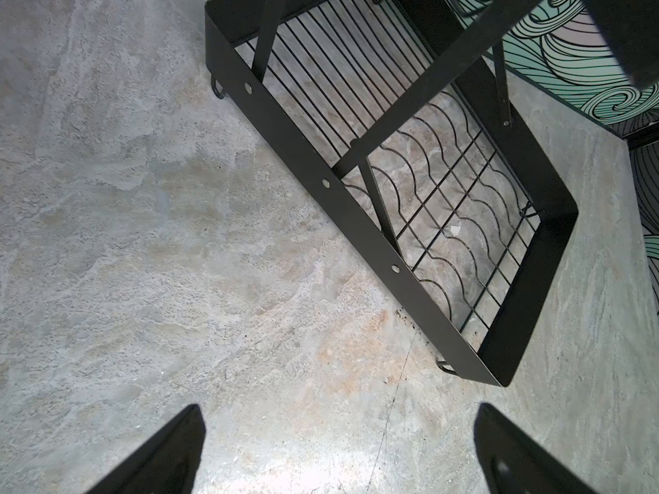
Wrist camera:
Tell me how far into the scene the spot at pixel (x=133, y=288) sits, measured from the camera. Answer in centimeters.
~22.6 cm
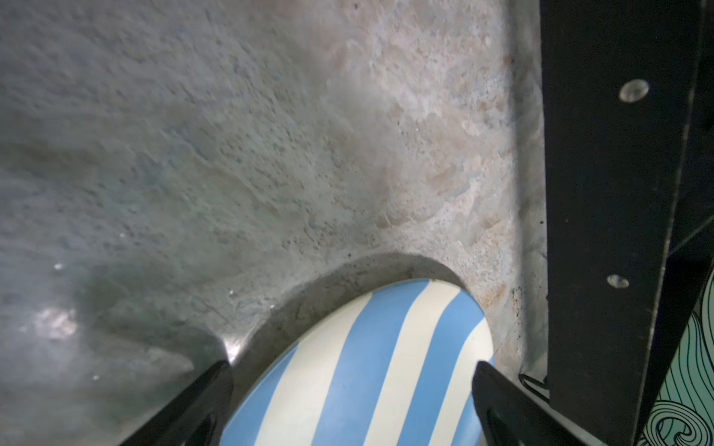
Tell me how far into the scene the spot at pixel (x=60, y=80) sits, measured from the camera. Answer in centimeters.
~6.4 cm
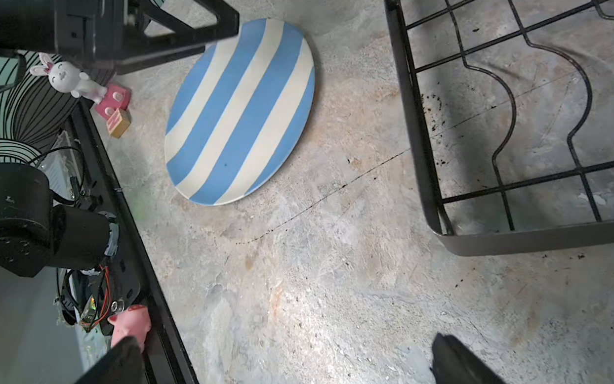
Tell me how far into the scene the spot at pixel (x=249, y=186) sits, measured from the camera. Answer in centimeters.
~31.4 cm
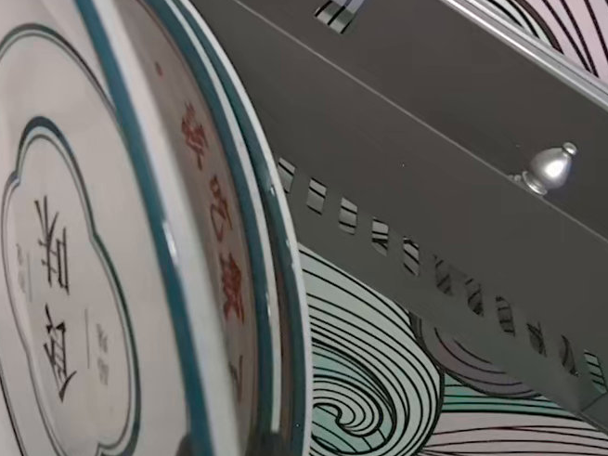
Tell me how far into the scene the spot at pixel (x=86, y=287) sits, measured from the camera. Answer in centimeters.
~14.9 cm
